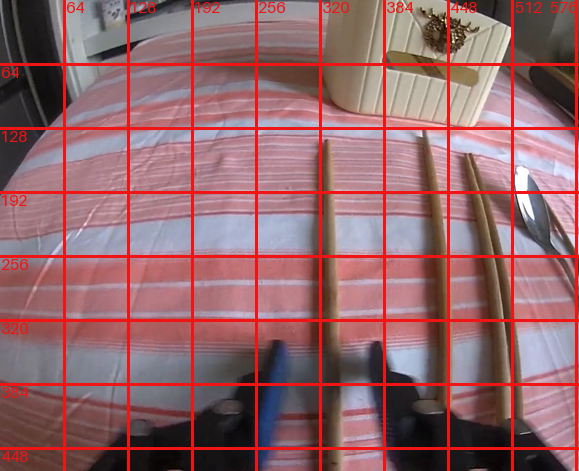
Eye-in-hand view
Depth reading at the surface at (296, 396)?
It's 11.0 centimeters away.

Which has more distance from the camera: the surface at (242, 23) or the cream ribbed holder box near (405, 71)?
Looks like the surface at (242, 23).

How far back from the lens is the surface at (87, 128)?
Roughly 25.3 centimeters from the viewpoint.

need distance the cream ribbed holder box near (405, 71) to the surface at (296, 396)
Estimated: 25.3 centimeters.

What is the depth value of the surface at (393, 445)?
The surface at (393, 445) sits about 6.2 centimeters away.

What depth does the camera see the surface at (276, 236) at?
It's roughly 16.2 centimeters from the lens.

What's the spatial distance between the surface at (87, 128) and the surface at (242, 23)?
About 43.5 centimeters apart.

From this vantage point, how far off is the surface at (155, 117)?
I'd estimate 25.1 centimeters.

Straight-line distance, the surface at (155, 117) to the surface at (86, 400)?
Approximately 23.8 centimeters.

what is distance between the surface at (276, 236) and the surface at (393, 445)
It's about 11.8 centimeters.

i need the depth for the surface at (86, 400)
It's about 10.2 centimeters away.

